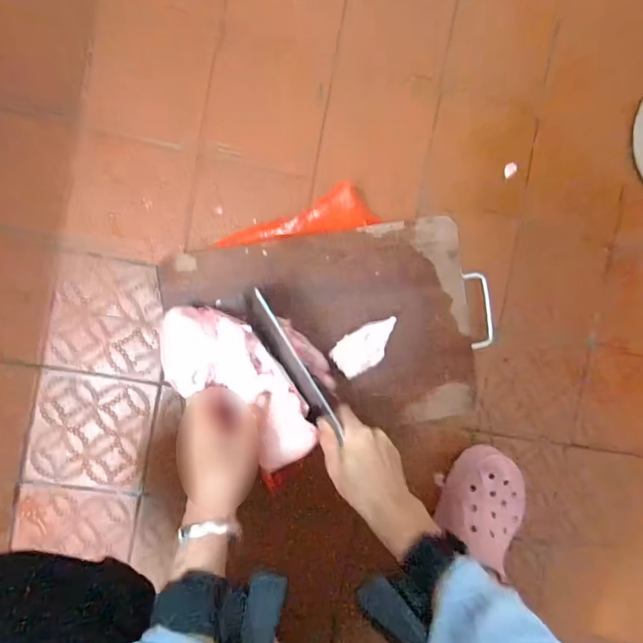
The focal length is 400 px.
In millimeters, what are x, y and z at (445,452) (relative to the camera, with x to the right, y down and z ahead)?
(175, 185, 562)

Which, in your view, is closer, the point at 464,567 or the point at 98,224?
the point at 464,567

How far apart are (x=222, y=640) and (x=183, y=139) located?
505 mm

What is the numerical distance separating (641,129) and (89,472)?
2.850 ft

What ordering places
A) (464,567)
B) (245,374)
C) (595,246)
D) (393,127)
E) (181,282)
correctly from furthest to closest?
(595,246) → (393,127) → (181,282) → (245,374) → (464,567)

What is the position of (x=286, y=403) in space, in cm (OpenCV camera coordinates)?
(-3.8, 9.0, 43.8)

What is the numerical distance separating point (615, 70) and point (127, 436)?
832 mm

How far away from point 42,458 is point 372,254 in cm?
47.9

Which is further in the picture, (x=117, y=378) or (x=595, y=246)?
(x=595, y=246)

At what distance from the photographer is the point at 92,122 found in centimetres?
47.3

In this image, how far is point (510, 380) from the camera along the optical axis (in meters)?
0.569

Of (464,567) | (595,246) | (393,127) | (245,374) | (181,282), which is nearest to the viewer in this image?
(464,567)

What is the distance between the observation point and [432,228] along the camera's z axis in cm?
50.5

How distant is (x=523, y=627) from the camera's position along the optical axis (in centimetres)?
29.6

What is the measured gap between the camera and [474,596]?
1.015 feet

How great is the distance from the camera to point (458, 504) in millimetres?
513

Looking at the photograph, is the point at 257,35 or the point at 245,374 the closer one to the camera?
the point at 245,374

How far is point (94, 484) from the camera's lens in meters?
0.501

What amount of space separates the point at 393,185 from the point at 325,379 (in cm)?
27.8

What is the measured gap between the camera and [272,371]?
43.4cm

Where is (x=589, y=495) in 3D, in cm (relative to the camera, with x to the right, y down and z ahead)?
(39.3, 25.5, 58.5)

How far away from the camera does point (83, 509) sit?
1.649 ft

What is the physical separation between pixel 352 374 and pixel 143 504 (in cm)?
31.4
